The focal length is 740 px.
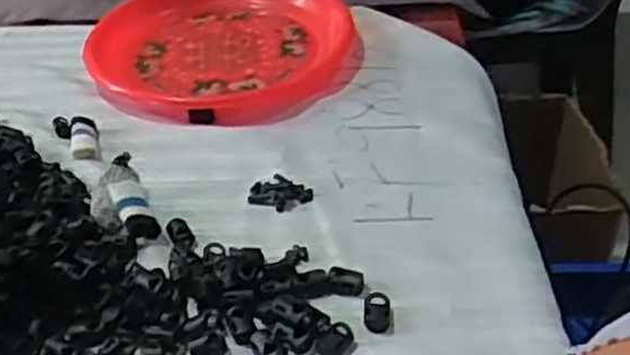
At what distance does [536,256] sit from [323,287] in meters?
0.120

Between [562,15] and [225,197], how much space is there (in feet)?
1.673

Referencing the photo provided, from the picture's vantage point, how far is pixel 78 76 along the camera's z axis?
60.8 centimetres

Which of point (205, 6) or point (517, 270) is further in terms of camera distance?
point (205, 6)

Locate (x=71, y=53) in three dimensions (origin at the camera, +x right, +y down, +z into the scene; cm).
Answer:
(-21.6, -10.9, 63.8)

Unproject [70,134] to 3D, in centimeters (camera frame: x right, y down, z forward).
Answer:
(-18.5, -3.3, 54.3)

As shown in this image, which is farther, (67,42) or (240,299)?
(67,42)

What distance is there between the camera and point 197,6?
65.3cm

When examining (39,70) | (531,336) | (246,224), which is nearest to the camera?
(531,336)

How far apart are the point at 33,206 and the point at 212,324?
0.144 m

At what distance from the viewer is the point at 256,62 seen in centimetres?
59.6

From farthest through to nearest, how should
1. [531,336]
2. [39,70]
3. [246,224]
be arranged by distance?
[39,70], [246,224], [531,336]

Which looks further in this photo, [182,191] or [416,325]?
[182,191]

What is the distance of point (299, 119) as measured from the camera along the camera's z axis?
21.19 inches

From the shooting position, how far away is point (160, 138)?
0.544m

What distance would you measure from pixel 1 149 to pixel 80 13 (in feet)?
0.774

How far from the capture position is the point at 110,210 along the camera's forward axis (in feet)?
1.480

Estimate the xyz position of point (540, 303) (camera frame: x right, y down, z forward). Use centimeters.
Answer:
(11.6, 6.6, 40.1)

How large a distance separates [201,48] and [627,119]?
84.5 cm

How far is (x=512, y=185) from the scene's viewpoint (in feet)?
1.563

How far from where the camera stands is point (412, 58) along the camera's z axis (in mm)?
568

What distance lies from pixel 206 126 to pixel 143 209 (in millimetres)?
108

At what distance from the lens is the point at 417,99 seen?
0.536 metres
